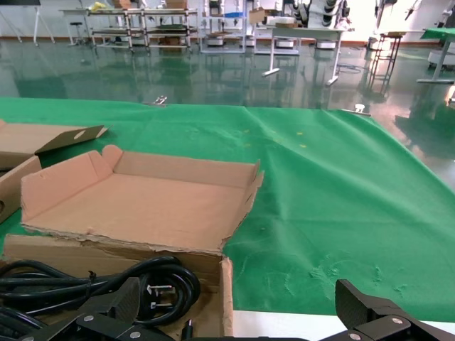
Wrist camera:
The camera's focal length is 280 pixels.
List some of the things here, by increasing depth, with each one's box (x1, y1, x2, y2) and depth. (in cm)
black power cable: [0, 256, 200, 329], 24.9 cm
open cardboard box: [5, 146, 264, 338], 33.7 cm
green tablecloth: [0, 99, 455, 322], 40.2 cm
open cardboard box: [0, 120, 107, 223], 48.2 cm
grey folding table: [262, 28, 345, 86], 283.8 cm
open cardboard box: [249, 7, 266, 24], 317.6 cm
wooden stool: [368, 31, 406, 94], 355.7 cm
metal rack: [252, 26, 301, 55], 435.0 cm
metal rack: [198, 0, 248, 53], 470.4 cm
metal rack: [87, 9, 198, 53], 514.0 cm

